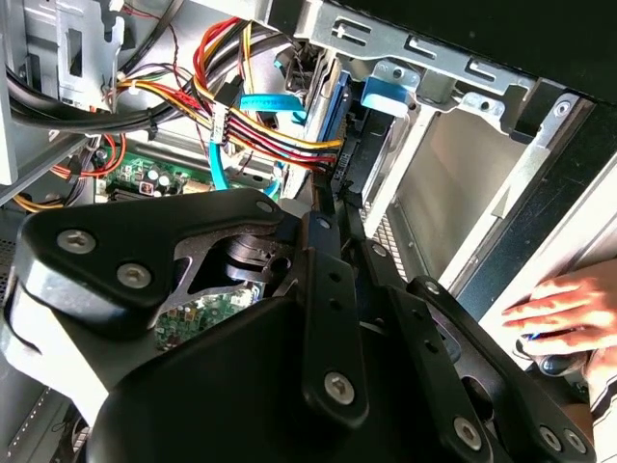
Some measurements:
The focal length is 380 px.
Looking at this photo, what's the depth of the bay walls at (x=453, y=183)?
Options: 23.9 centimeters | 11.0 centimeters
23.9 centimeters
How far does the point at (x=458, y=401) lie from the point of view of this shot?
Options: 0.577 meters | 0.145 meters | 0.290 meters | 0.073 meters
0.073 meters
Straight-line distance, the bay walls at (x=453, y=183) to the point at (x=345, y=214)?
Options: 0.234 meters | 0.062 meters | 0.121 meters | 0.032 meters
0.121 meters
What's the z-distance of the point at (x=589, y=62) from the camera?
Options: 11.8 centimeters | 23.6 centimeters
11.8 centimeters
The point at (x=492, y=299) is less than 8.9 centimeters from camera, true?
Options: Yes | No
No
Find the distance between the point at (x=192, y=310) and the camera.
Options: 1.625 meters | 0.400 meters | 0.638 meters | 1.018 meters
0.400 meters
